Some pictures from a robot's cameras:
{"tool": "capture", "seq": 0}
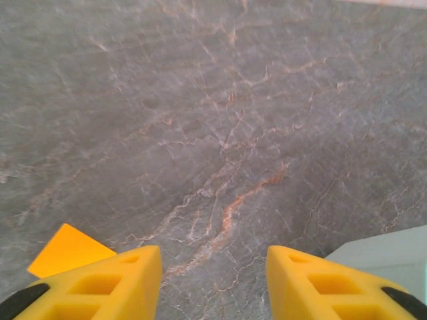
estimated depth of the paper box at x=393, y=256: 5.8 in
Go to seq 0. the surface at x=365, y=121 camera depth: 11.8 in
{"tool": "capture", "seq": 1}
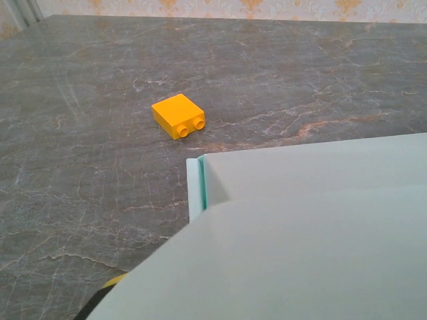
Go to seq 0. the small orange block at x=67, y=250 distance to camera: 6.2 in
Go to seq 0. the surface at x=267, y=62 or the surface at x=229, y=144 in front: the surface at x=229, y=144
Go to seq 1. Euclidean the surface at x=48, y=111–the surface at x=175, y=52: 6.8 in
